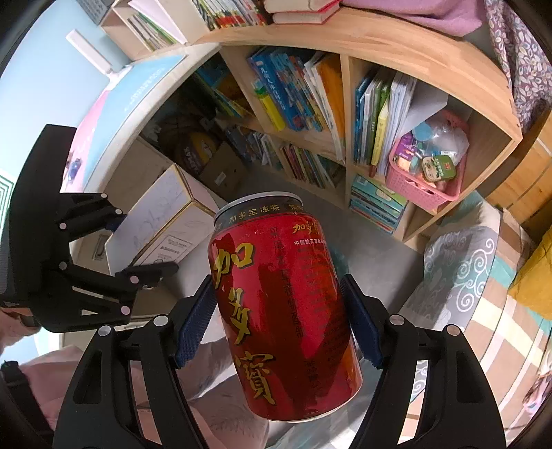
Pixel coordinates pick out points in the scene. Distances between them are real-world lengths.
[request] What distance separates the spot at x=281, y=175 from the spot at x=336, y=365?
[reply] ~97.3cm
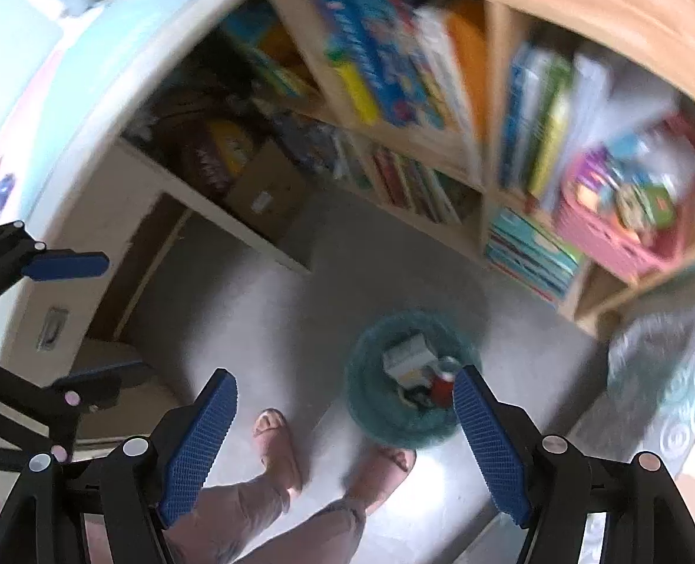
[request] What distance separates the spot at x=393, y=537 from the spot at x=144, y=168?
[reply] ~96.4cm
